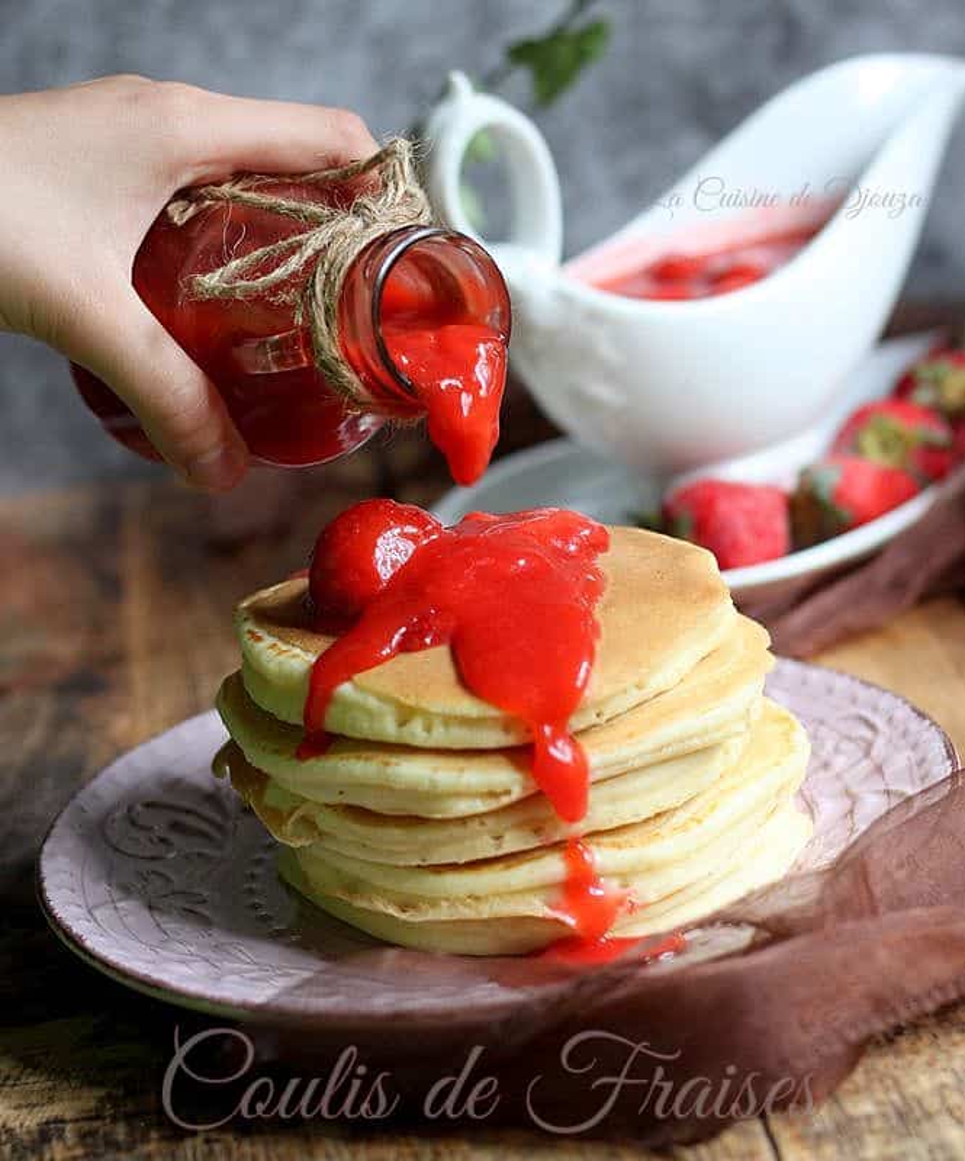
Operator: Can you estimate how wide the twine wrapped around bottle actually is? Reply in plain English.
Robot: Best guess: 5.5 cm.
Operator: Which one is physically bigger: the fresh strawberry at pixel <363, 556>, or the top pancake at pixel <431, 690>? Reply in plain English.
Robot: The top pancake, I'd say.
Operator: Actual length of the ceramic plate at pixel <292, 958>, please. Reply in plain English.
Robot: 20.9 cm.
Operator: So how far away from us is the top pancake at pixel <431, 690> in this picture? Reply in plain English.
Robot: Somewhere near 52.2 cm.
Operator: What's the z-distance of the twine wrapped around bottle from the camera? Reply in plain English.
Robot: Roughly 53.8 cm.
